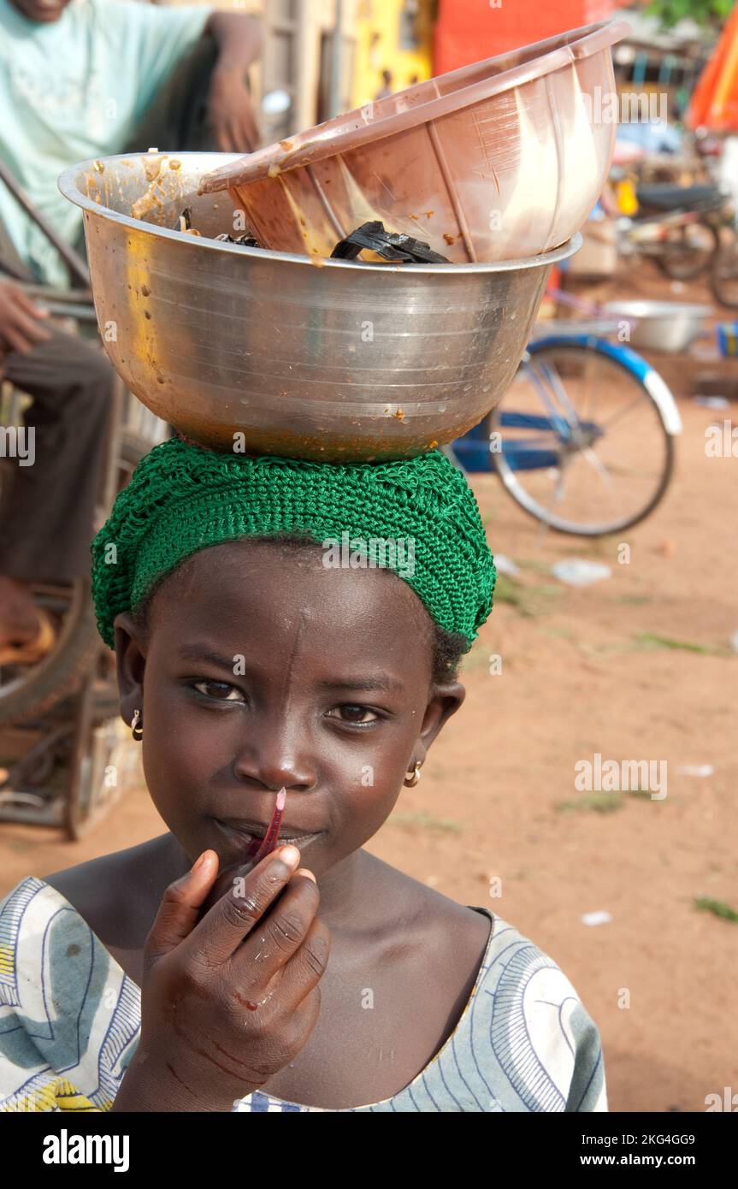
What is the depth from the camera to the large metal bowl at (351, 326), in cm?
130.9
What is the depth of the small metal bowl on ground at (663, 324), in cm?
703.9
